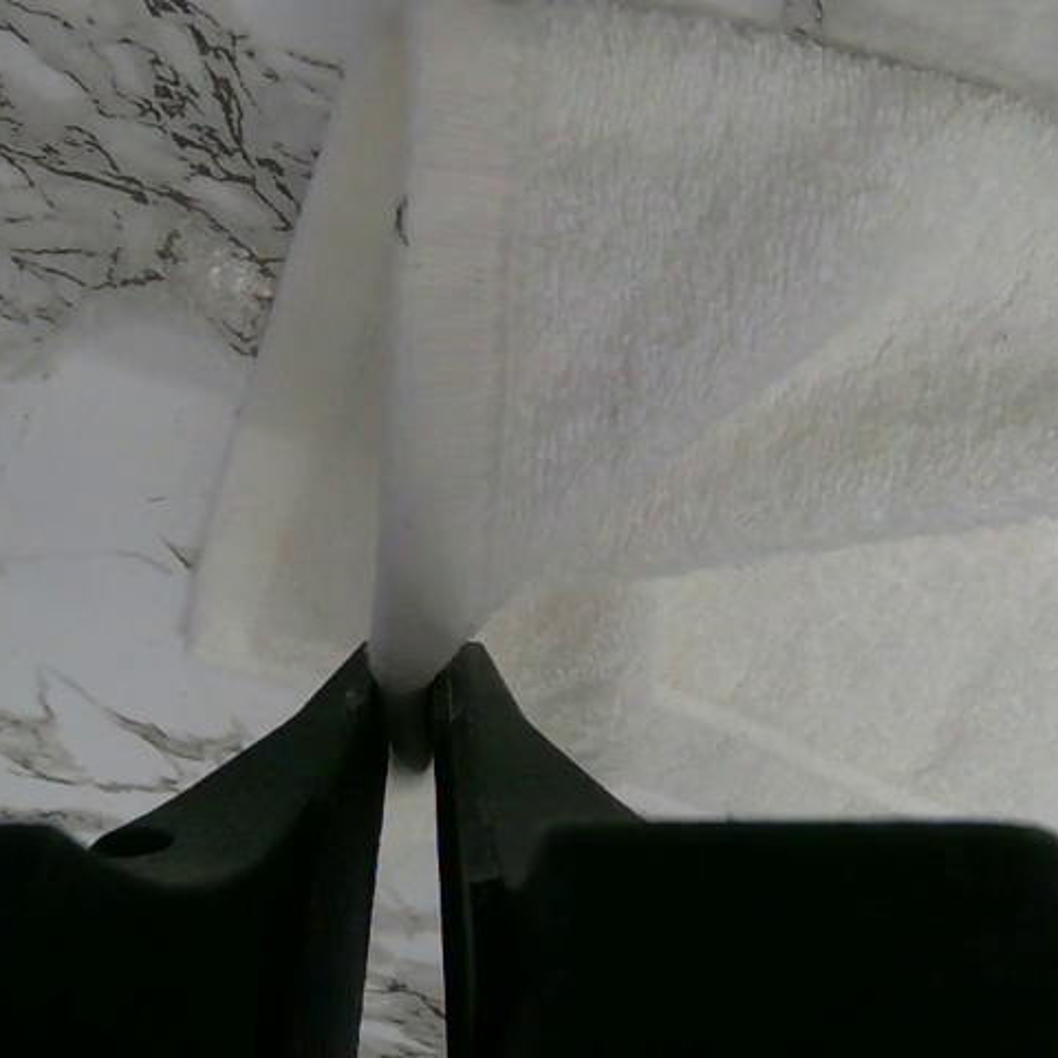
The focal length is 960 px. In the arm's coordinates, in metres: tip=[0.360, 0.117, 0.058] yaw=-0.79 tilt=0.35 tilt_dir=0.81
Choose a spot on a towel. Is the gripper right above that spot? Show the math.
Towel: pixel (851, 408)
Going straight down, the gripper lands at: (420, 563)
Offset right in the image: about 0.076 m
Offset up in the image: about 0.027 m
Image right, in the arm's axes = (cos(yaw), sin(yaw)) = (cos(-0.79), sin(-0.79)) = (0.704, -0.710)
Image up, in the arm's axes = (-sin(yaw), cos(yaw)) = (0.710, 0.704)
Move = offset right * image right + offset up * image up = 0.076 * (0.704, -0.710) + 0.027 * (0.710, 0.704) = (0.073, -0.035) m
Target = tip + move = (0.360, 0.117) + (0.073, -0.035) = (0.433, 0.082) m
Length of the move = sqrt(0.073^2 + (-0.035)^2) = 0.081 m
Lined up (within 0.02 m)? 0.081 >= 0.02, so no
